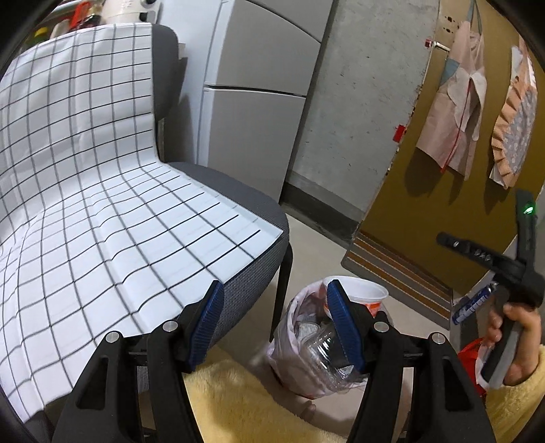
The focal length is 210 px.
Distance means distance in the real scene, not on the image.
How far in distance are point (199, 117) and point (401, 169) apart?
0.766 metres

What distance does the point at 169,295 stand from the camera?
6.64 inches

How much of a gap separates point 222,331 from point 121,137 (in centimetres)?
39.6

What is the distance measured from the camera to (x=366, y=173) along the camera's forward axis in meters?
0.849

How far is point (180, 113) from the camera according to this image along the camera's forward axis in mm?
493

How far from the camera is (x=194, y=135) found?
512mm

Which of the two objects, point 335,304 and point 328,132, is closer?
point 335,304

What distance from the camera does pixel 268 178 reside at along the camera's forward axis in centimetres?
86.1

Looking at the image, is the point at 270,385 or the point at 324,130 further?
the point at 324,130

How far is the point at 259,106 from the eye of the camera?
0.554m

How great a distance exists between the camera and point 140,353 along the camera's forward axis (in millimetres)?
60

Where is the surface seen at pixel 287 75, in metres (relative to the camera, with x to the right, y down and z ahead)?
(0.045, -0.528, 0.564)

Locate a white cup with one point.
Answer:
(361, 295)

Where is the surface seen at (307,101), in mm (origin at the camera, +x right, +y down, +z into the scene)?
(150, -602, 826)

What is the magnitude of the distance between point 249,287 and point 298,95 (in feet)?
2.534

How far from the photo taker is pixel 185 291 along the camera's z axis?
177 mm

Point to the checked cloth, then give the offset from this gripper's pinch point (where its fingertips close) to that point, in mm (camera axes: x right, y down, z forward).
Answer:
(101,204), offset (-275, -78, 118)

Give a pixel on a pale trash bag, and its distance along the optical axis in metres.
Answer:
[299,344], 0.343 metres

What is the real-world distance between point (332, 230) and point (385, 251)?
30.7 cm

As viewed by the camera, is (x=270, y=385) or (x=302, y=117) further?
(x=302, y=117)
